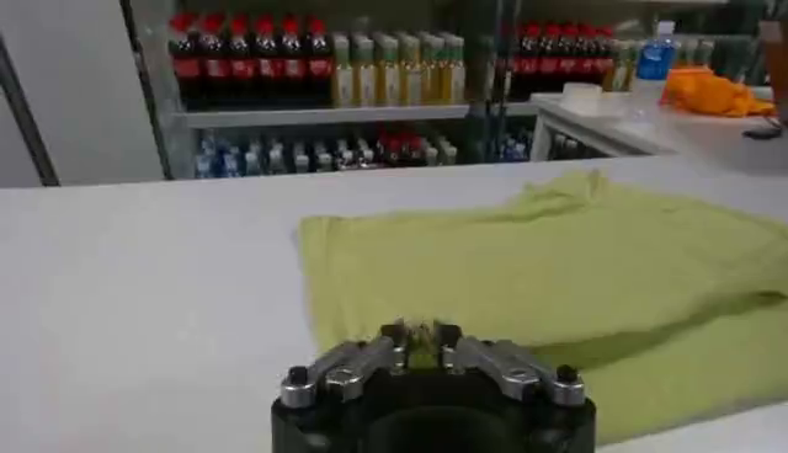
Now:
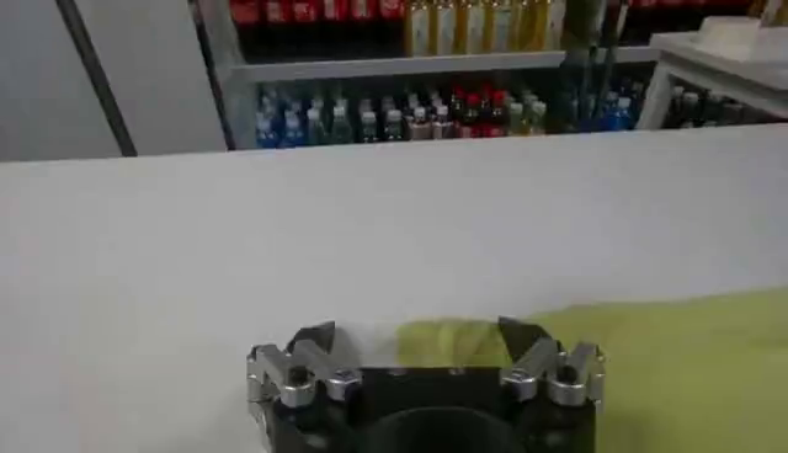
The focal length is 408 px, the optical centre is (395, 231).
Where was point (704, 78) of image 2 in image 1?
[568, 129]
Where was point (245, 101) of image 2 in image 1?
[185, 145]
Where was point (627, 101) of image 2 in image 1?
[522, 146]
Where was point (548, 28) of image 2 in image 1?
[453, 87]
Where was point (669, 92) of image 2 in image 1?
[548, 140]
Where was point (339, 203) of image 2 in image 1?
[270, 215]
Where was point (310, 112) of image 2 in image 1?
[248, 155]
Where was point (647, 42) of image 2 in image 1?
[528, 99]
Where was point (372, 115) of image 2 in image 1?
[305, 157]
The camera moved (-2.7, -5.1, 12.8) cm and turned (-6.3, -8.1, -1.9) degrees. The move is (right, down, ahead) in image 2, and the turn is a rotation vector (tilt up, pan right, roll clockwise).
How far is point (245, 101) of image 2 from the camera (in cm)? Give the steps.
In image 1: (185, 145)
Lens distortion: small
Without the rotation = (185, 145) rotated by (6.3, 8.1, 1.9) degrees = (252, 98)
Disparity in x = 252 - 245 = 7 px, too small to triangulate
Depth by eye ≈ 114.8 cm
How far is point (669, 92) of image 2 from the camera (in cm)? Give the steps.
In image 1: (548, 140)
Lens distortion: small
Without the rotation = (548, 140) rotated by (6.3, 8.1, 1.9) degrees = (628, 90)
Disparity in x = 628 - 669 = -41 px
Pixels from centre = 628 - 395 = 233 px
Depth = (focal length · move right - pixels from centre · move ahead) / disparity = (408 · (-2.7) - 233 · 12.8) / (-41) = (-1101.6 - 2982.4) / (-41) = -4084 / (-41) = 99.6 cm
